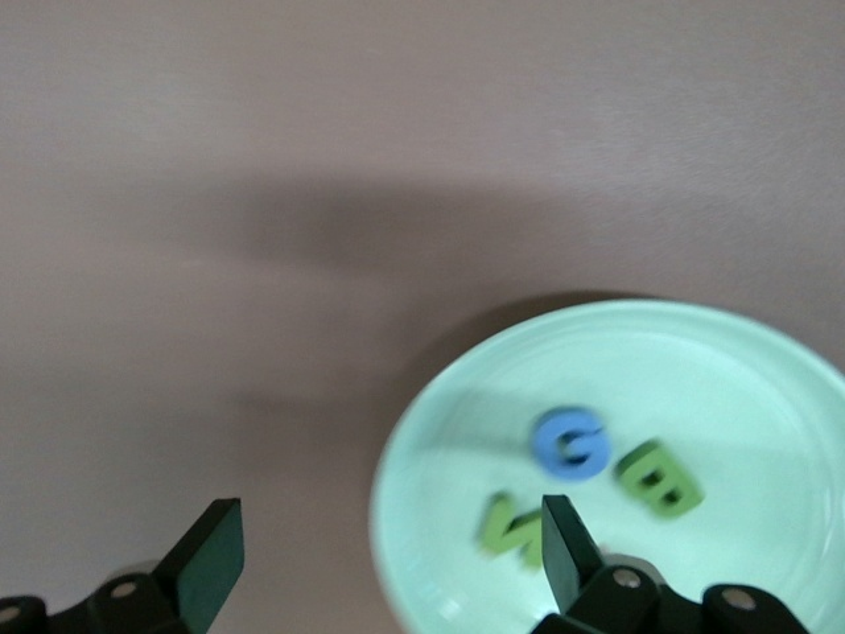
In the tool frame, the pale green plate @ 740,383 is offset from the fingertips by 13.5 cm to the right, 3.0 cm up and 3.9 cm forward.
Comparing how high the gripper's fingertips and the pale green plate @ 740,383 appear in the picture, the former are lower.
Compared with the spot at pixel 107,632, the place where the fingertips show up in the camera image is higher.
